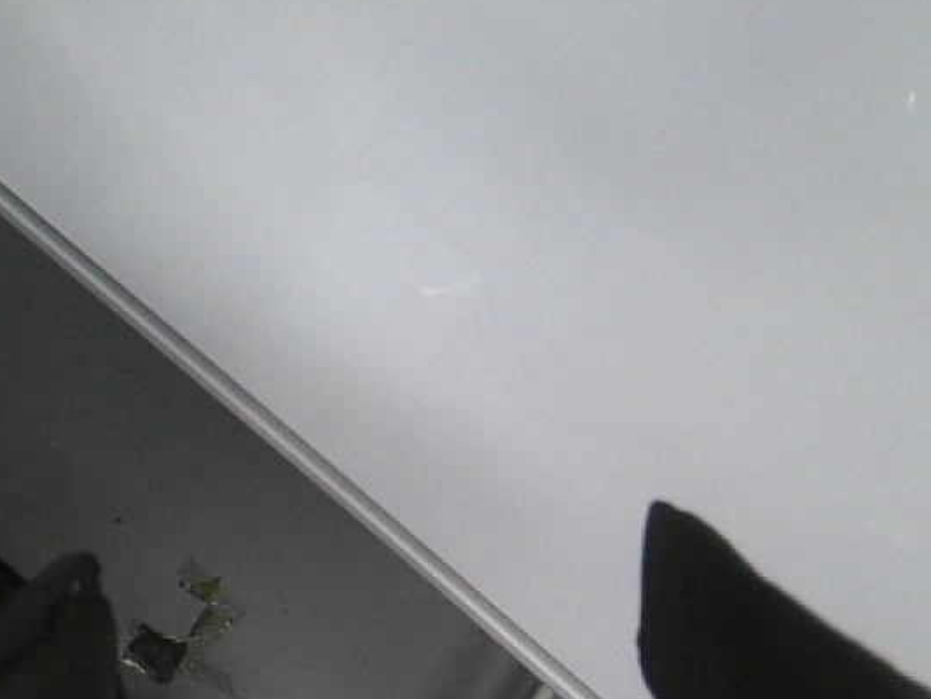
Figure out whether the whiteboard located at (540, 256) lies left or right of the hand.
=> right
How far forward is the whiteboard, measured from the fingertips along where the gripper points? [millimeters]
=> around 231 mm
